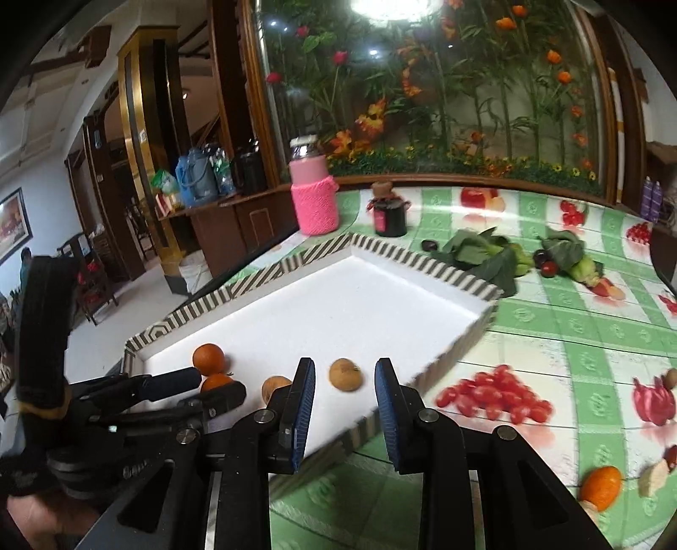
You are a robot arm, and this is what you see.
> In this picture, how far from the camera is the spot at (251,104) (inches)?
About 41.6 inches
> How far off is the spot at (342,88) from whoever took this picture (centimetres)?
About 94.3 centimetres
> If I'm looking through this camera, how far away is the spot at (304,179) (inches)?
About 16.8 inches
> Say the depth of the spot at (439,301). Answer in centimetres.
About 25.7 centimetres
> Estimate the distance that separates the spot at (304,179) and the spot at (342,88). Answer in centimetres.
About 95.7 centimetres
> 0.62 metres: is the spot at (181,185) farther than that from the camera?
Yes
